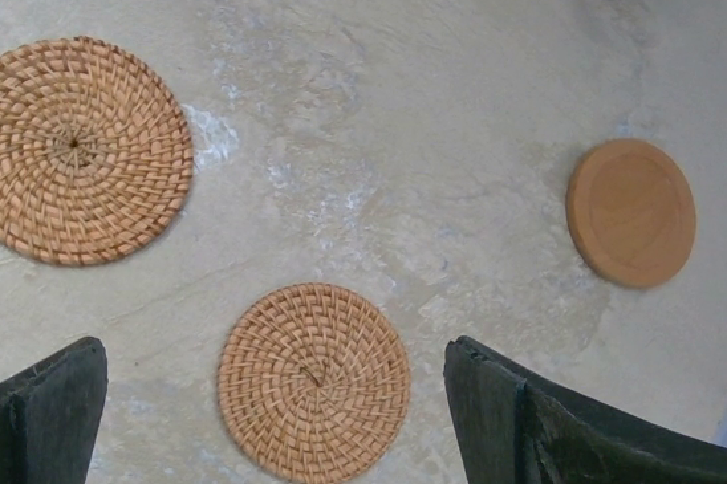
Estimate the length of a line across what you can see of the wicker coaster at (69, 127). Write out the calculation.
True size ~ 10.6 cm
Edges: (58, 39), (82, 263)
Apparent size = sqrt((82 - 58)**2 + (263 - 39)**2) = 225 px
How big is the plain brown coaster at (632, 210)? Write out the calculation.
True size ~ 8.9 cm
Edges: (631, 139), (631, 287)
Apparent size = 287 - 139 = 148 px
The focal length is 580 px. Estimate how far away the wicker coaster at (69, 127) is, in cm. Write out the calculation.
Depth = focal length * true size / apparent size = 580 * 10.6 / 225 = 27.3 cm
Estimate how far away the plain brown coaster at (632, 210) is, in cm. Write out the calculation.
Depth = focal length * true size / apparent size = 580 * 8.9 / 148 = 34.9 cm
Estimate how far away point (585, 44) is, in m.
0.348
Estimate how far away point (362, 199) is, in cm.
30.3
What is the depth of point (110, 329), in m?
0.266
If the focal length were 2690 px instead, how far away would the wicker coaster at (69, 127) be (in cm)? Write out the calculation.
Depth = focal length * true size / apparent size = 2690 * 10.6 / 225 = 126.7 cm
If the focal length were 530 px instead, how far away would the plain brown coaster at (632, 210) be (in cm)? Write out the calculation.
Depth = focal length * true size / apparent size = 530 * 8.9 / 148 = 31.9 cm
